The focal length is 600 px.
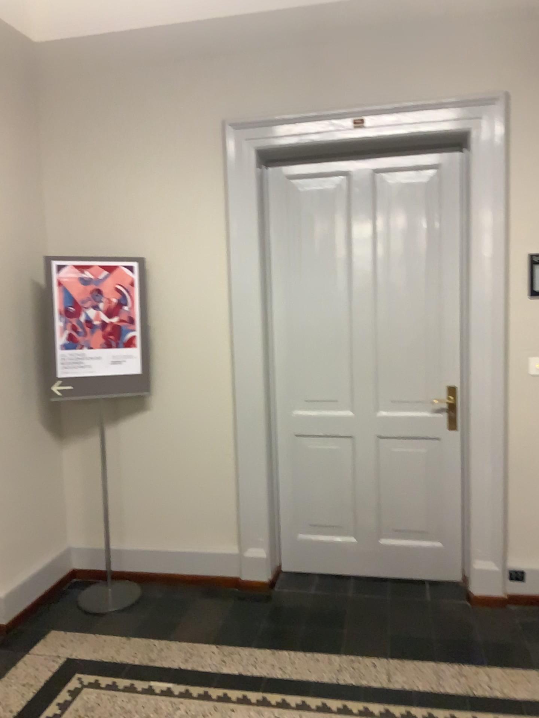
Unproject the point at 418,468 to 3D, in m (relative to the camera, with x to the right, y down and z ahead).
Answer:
(0.81, 0.64, 3.25)

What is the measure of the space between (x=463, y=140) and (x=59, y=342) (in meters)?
2.24

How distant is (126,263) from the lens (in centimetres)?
315

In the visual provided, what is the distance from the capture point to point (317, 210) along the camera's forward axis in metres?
3.23

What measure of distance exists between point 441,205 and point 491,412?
1.09 meters

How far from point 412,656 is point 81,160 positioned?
2.97m

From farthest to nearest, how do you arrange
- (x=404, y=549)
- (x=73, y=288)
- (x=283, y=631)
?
(x=404, y=549)
(x=73, y=288)
(x=283, y=631)

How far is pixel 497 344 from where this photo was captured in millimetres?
2893

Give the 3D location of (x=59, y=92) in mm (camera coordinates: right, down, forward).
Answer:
(-1148, -1419, 3287)

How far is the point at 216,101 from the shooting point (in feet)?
10.2

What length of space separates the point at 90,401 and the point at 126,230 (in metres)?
0.98

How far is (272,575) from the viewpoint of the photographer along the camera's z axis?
333cm

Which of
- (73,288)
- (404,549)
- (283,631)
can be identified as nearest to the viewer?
(283,631)

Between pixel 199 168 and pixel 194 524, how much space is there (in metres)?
1.95

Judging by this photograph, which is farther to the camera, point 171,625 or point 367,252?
point 367,252

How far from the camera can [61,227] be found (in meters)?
3.34

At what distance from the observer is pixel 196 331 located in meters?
3.25

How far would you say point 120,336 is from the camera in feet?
10.3

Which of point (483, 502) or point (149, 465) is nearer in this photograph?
point (483, 502)

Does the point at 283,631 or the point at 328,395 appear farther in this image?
the point at 328,395

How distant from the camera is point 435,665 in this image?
8.24ft

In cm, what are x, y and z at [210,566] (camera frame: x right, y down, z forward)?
(-32, 119, 331)

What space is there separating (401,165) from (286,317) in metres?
1.00
